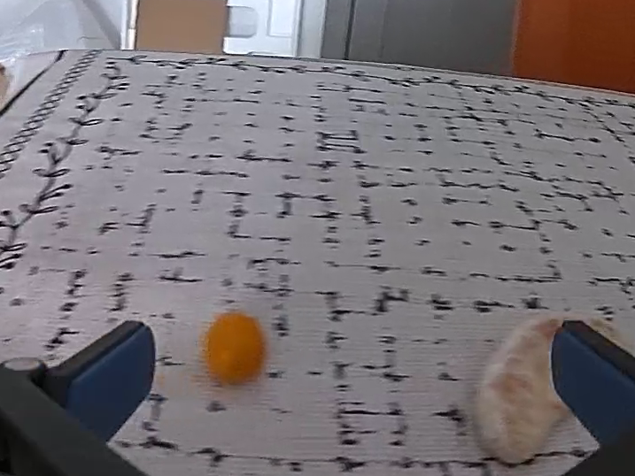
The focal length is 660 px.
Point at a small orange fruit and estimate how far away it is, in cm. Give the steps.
Pixel: (232, 346)
Edges: (233, 311), (233, 383)
Size in pixels = 383 - 311 = 72 px
Real size ~ 2.7 cm
Distance from the camera = focal length * real size / size in pixels = 660 * 2.7 / 72 = 24.8 cm
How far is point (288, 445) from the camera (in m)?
0.213
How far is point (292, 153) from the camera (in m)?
0.394
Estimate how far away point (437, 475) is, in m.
0.209
